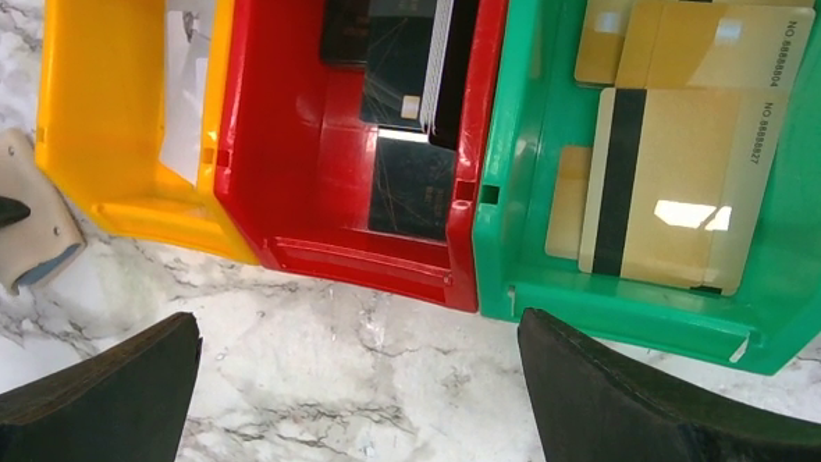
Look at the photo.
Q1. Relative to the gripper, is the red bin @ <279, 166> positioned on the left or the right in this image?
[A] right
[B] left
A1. B

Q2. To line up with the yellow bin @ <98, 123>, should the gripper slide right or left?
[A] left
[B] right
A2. A

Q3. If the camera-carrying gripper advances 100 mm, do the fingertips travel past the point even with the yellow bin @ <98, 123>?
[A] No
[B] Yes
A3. A

